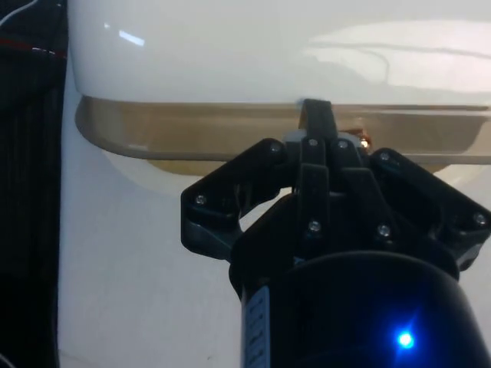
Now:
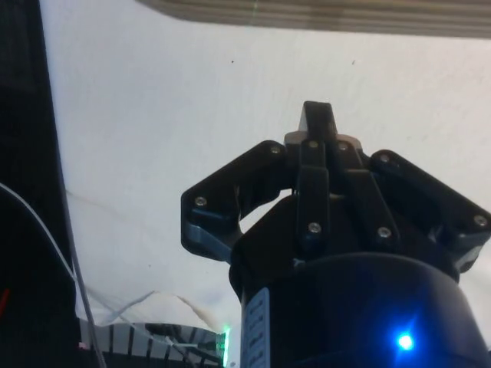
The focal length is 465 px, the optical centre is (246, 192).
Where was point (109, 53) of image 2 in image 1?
[112, 230]
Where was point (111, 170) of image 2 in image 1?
[102, 329]
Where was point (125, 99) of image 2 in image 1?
[121, 265]
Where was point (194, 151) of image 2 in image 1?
[175, 307]
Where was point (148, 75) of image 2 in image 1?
[141, 245]
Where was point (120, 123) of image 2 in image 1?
[115, 285]
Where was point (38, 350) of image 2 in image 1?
out of view
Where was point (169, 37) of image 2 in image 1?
[159, 216]
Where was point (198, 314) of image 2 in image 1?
out of view
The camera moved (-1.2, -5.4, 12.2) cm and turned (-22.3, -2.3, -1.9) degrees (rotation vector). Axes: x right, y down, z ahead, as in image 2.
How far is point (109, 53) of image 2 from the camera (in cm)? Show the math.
Same point in image 1: (112, 230)
Lens distortion: small
With the camera's turn undone = (112, 230) rotated by (22.3, 2.3, 1.9) degrees = (128, 40)
Disparity in x = 128 - 109 = 19 px
Pixels from centre = 128 - 246 = -118 px
Depth = (focal length * move right - pixels from centre * move ahead) / disparity = (465 * (-1.2) - (-118) * 12.2) / 19 = (-558 - (-1439.6)) / 19 = 881.6 / 19 = 46.4 cm
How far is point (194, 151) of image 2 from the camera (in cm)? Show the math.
Same point in image 1: (175, 307)
Lens distortion: small
With the camera's turn undone = (175, 307) rotated by (22.3, 2.3, 1.9) degrees = (195, 121)
Disparity in y = 121 - 151 = -30 px
Pixels from centre = 121 - 192 = -71 px
Depth = (focal length * move down - pixels from centre * move ahead) / disparity = (465 * (-5.4) - (-71) * 12.2) / (-30) = (-2511 - (-866.2)) / (-30) = -1644.8 / (-30) = 54.8 cm
